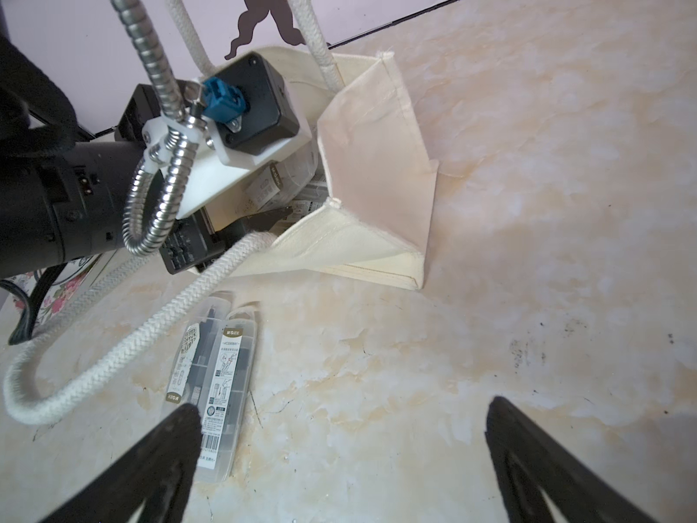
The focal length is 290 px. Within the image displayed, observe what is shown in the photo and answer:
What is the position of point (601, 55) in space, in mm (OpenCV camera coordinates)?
(247, -187, 283)

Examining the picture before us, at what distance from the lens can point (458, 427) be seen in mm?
217

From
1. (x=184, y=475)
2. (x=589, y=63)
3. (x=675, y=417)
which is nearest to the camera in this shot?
(x=184, y=475)

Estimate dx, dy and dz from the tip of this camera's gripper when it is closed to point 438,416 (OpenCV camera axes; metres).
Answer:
(0.068, 0.060, 0.127)

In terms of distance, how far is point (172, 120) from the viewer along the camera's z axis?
113 mm

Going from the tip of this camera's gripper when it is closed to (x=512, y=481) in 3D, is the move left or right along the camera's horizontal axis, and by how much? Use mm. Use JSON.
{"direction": "right", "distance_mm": 48}

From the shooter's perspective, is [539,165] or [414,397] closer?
[414,397]

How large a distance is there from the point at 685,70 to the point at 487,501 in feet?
1.19

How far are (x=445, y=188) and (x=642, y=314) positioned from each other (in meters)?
0.17

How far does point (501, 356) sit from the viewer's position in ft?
0.73

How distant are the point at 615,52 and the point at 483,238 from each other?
0.22 metres

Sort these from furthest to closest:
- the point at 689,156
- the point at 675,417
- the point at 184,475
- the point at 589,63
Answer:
the point at 589,63
the point at 689,156
the point at 675,417
the point at 184,475

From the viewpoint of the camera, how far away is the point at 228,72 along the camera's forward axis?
0.14m

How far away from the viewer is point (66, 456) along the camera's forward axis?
33.6cm

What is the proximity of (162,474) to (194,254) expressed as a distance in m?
0.13

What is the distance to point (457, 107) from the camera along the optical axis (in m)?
0.32

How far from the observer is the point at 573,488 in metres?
0.07

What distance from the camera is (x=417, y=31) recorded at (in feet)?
1.29

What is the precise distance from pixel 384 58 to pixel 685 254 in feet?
0.79

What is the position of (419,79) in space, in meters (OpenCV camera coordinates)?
(0.088, -0.211, 0.358)

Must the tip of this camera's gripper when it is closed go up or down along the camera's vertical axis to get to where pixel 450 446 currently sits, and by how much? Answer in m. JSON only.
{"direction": "down", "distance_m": 0.075}

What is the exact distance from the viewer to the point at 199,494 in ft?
0.87

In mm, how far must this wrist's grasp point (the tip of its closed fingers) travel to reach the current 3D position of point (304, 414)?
184

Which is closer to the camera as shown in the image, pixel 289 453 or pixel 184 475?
pixel 184 475

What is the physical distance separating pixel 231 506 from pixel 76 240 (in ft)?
0.76

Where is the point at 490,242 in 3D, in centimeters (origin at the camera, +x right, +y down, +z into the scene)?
(12.4, -1.6, 25.7)

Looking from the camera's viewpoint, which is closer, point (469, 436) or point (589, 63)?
point (469, 436)
